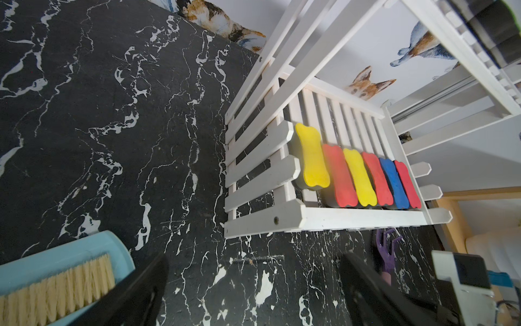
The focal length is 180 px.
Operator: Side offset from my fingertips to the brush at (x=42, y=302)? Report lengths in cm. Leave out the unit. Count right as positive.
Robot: -20
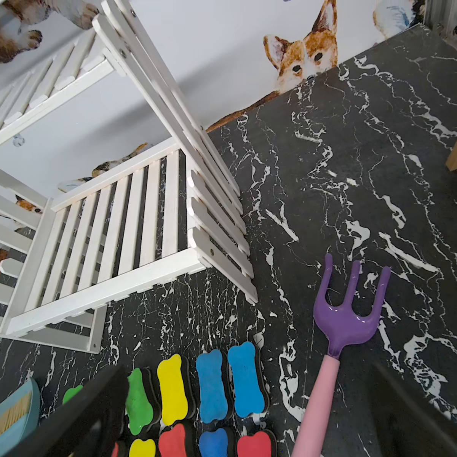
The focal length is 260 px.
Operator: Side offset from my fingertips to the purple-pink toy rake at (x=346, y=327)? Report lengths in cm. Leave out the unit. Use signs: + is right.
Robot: +11
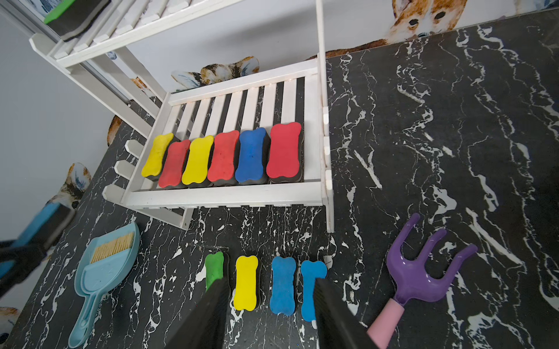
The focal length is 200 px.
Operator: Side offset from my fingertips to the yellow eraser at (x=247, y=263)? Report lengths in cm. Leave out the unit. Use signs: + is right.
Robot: -4
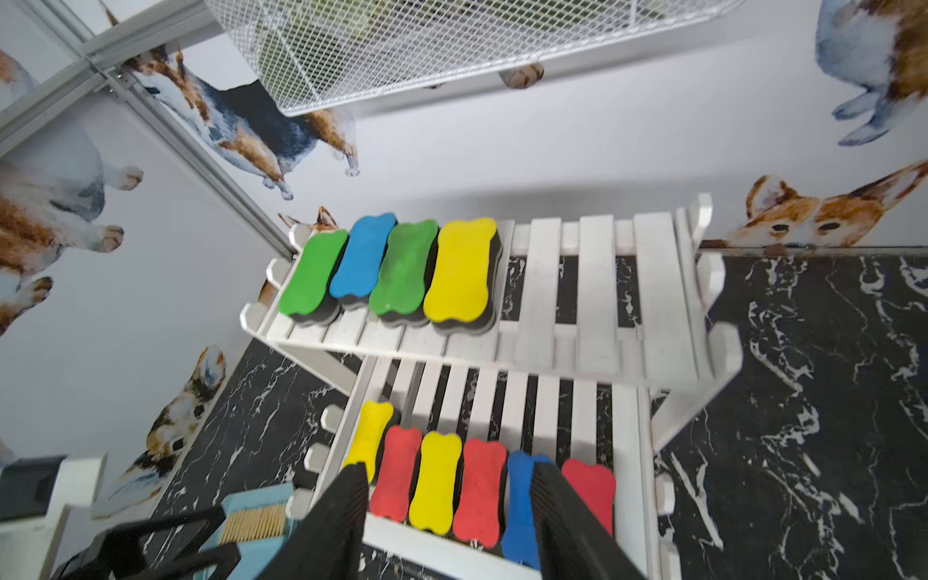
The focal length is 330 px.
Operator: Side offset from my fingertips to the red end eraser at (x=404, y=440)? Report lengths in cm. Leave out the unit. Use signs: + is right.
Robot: -4
